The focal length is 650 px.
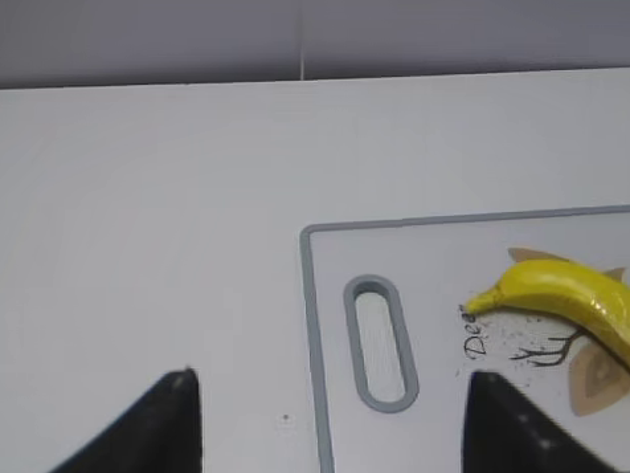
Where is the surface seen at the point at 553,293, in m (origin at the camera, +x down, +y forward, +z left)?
(0.038, 0.437, -0.161)

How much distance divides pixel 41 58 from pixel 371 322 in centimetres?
45.9

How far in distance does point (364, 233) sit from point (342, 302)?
0.241ft

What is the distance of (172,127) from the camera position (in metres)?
0.636

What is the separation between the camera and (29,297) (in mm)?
488

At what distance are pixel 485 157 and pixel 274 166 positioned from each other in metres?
0.191

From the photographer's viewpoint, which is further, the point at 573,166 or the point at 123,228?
the point at 573,166

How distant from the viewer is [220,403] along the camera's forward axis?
16.53 inches

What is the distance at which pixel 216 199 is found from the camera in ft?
1.835

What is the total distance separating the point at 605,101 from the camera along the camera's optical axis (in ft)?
2.126

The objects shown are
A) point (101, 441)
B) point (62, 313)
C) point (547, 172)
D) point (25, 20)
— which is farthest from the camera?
point (25, 20)

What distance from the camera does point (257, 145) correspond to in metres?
0.612

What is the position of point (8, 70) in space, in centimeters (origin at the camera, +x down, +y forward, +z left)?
(-17.2, 68.8, 31.9)

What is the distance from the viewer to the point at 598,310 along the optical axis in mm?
426

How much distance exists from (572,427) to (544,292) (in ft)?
1.195

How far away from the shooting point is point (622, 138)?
0.604 metres

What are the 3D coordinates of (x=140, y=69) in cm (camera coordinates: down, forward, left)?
(-17.5, 69.1, 18.3)

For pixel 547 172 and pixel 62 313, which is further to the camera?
pixel 547 172

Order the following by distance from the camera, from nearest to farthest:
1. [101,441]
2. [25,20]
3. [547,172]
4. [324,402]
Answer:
[101,441] < [324,402] < [547,172] < [25,20]

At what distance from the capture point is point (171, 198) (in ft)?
1.845

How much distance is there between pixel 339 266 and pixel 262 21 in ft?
0.978

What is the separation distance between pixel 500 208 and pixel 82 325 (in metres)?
0.341

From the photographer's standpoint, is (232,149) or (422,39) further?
(422,39)
